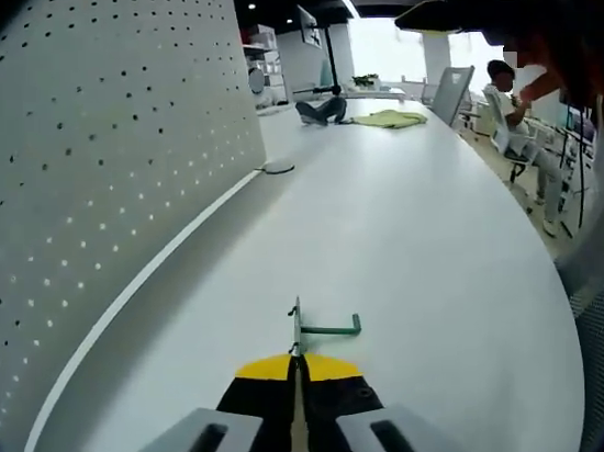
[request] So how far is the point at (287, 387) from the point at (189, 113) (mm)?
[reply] About 283 millimetres
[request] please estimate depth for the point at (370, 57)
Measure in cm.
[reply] About 410.0 centimetres
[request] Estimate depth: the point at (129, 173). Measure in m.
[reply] About 0.174 metres
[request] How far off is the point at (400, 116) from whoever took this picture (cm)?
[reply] About 67.0 centimetres
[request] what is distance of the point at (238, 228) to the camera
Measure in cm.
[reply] About 24.9 centimetres
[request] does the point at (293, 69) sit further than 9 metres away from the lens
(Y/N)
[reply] N
